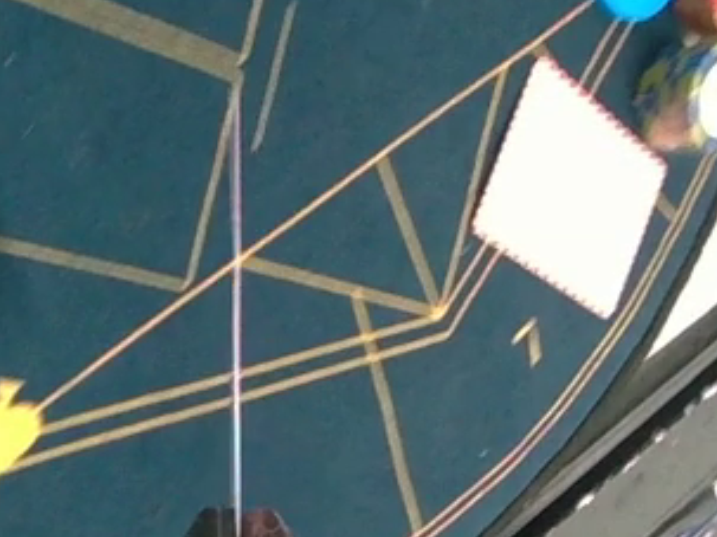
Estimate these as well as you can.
From the viewpoint of this shot, is the surface at (479, 13) under 27 centimetres away? (yes/no)
no

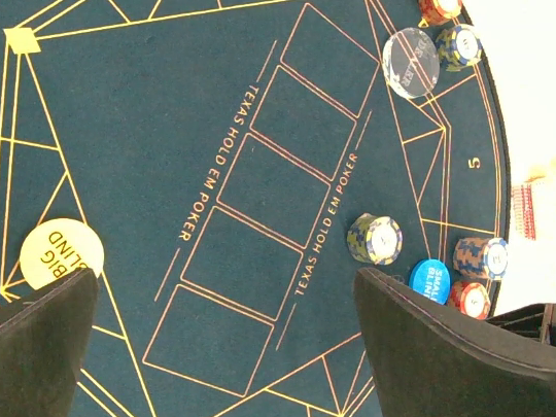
From the viewpoint of this shot, is the surface at (263, 342) under 20 centimetres away? (yes/no)
no

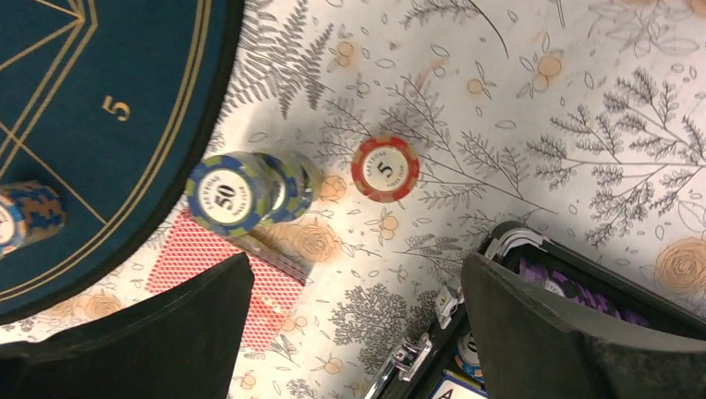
From the viewpoint of this shot, is the surface at (546, 142) under 48 centimetres away? (yes/no)
yes

